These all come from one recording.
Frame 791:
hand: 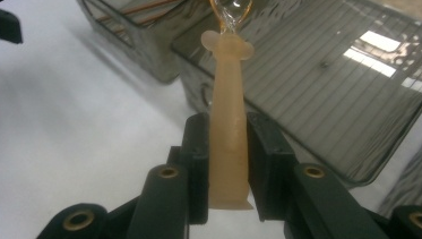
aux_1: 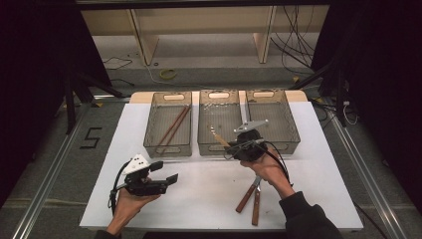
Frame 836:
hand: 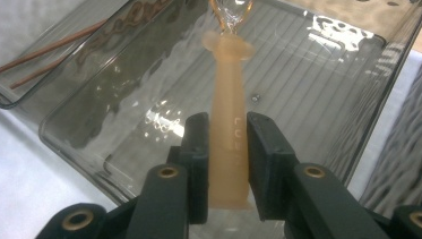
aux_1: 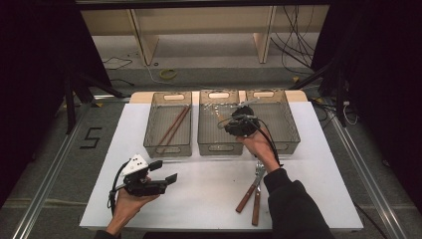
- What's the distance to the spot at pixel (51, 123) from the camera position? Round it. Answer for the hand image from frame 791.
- 24 centimetres
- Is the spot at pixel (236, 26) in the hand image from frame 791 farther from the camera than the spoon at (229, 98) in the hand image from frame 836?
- yes
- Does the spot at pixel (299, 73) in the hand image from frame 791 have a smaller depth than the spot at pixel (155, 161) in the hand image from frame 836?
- no
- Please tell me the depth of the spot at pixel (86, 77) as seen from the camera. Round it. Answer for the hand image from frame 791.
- 27 centimetres
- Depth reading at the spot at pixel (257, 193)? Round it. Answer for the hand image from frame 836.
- 8 centimetres
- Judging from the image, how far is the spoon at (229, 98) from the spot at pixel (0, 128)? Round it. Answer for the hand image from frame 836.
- 25 centimetres
